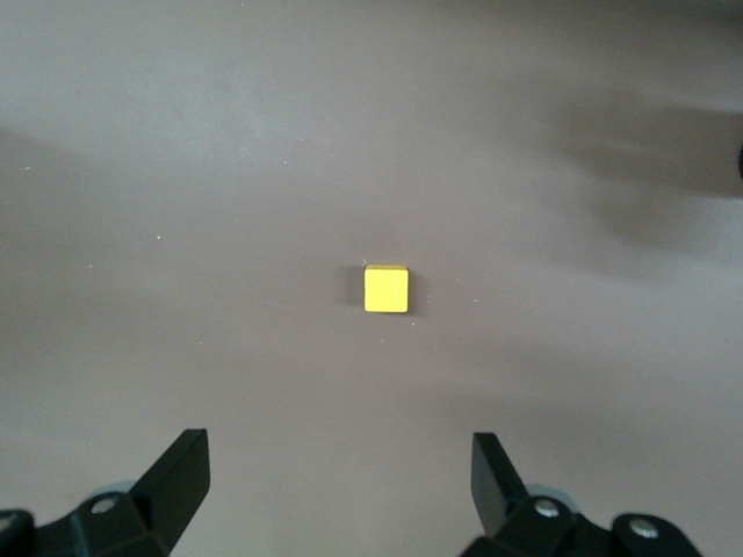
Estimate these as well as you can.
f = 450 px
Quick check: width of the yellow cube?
5.0cm
